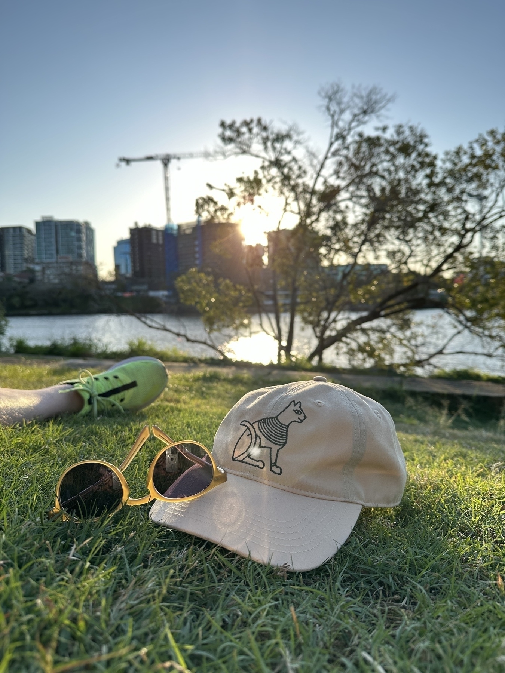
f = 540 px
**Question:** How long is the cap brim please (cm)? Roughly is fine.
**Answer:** 16 cm.

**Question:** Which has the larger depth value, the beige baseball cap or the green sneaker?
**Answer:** The green sneaker.

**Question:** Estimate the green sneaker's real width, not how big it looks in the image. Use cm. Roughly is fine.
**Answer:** 9 cm.

